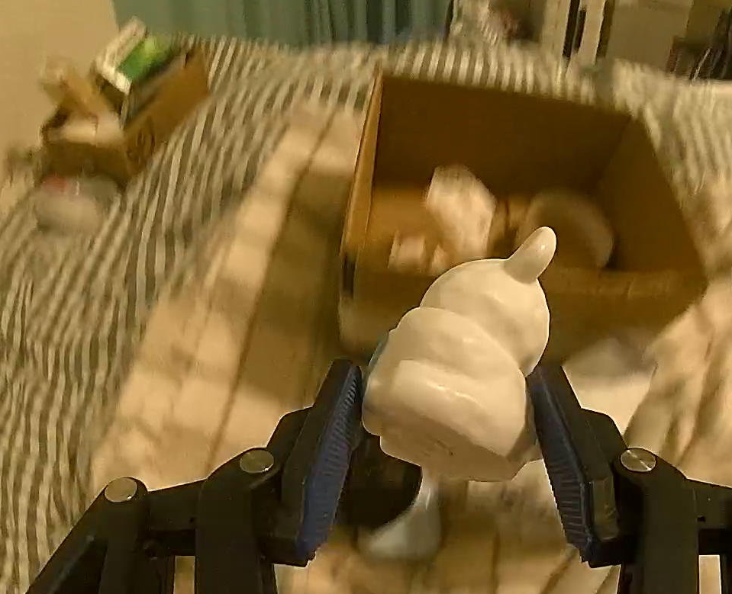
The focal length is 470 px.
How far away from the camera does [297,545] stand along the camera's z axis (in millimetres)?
67

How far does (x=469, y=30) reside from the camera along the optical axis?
5.036 feet

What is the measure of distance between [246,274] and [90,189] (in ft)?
1.050

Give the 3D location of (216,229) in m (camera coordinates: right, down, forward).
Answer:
(-0.116, -0.050, 0.346)

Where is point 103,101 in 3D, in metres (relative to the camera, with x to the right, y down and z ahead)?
(-0.331, -0.223, 0.474)

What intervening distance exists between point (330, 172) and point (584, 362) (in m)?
0.257

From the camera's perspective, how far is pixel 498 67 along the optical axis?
1.701 ft

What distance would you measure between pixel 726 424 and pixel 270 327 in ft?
0.955

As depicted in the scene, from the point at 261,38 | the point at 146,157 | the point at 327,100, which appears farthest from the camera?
the point at 261,38

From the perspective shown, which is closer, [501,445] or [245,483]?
[245,483]

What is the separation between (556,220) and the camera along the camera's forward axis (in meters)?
0.370

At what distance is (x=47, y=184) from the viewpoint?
1.549 ft

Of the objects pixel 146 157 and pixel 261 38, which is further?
pixel 261 38

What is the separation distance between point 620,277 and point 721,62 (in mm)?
1390

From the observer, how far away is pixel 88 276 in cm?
41.6

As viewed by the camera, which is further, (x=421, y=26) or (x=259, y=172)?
(x=421, y=26)

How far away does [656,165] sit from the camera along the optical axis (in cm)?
28.9

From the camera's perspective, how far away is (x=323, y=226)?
1.188 feet

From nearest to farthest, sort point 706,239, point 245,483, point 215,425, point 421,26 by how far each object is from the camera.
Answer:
point 245,483 → point 215,425 → point 706,239 → point 421,26

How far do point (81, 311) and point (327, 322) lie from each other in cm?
26.6

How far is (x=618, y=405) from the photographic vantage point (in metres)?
0.226

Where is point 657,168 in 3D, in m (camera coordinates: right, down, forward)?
(0.213, -0.093, 0.289)

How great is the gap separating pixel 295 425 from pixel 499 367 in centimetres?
4.7
